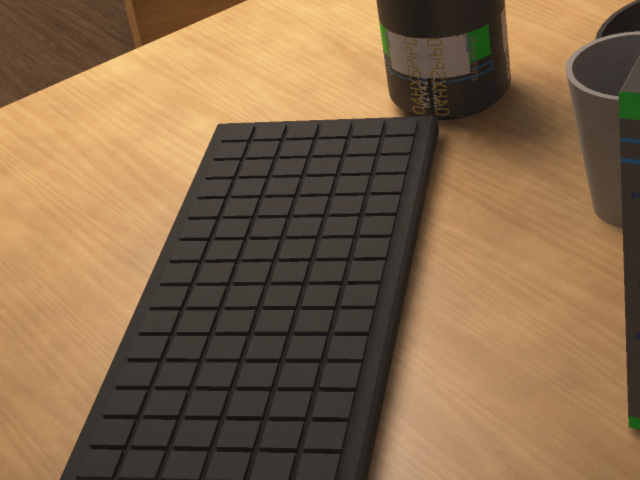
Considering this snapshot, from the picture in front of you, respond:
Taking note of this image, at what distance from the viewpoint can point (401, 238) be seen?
70.5 cm

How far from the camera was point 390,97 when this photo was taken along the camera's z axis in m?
0.836

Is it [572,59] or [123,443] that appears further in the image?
[572,59]

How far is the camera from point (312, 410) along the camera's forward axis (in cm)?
61.0

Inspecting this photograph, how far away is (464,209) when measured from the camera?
29.21 inches

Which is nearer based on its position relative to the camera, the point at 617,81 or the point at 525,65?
the point at 617,81

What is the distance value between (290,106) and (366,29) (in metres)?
0.102

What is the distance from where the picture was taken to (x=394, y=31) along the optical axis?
2.604 ft

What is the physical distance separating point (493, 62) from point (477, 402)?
0.252 m

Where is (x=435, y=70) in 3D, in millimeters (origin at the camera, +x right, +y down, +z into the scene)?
(65, -95, 794)

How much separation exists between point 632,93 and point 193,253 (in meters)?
0.284

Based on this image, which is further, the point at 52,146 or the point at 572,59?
the point at 52,146

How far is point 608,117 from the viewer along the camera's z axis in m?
0.664

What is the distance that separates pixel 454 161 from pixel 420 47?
2.63 inches

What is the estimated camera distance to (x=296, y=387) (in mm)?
620

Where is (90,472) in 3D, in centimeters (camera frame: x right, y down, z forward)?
(-9.6, 9.8, 59.4)

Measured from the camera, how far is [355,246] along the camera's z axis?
705mm
